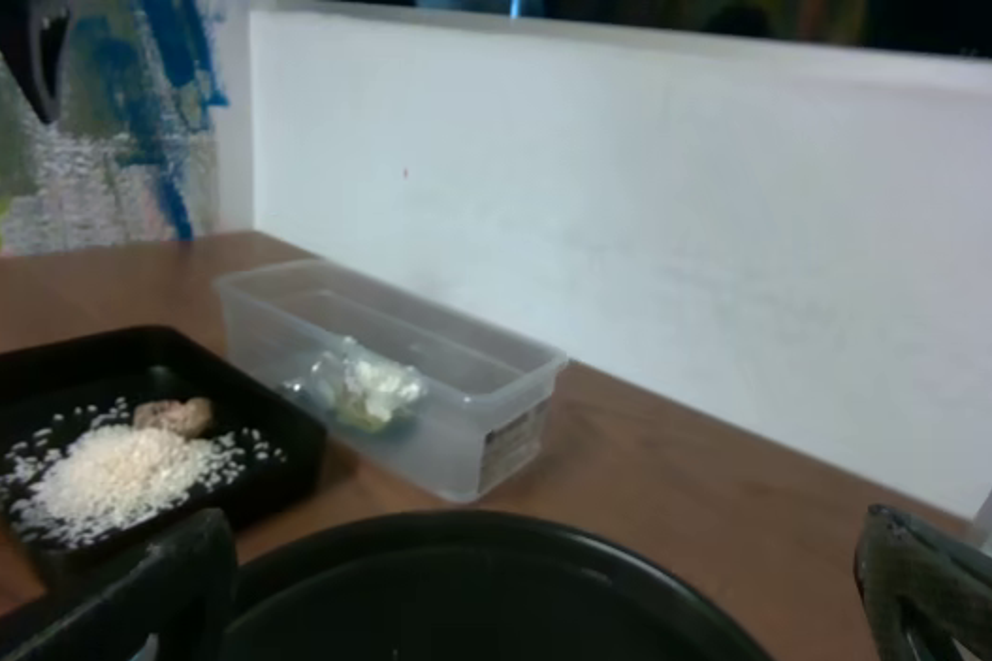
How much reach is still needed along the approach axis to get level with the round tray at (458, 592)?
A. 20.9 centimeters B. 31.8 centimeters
A

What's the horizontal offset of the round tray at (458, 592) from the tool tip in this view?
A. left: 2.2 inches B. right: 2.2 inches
A

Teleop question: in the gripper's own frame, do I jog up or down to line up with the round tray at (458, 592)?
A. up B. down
B

